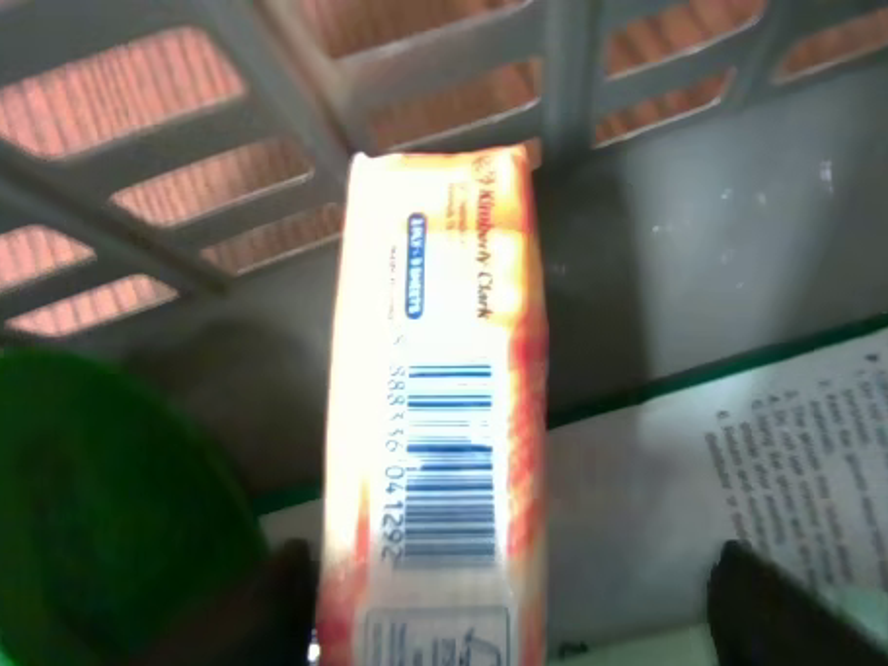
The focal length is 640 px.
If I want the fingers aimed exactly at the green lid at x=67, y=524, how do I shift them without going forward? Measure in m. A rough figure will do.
left 0.06 m / up 0.01 m

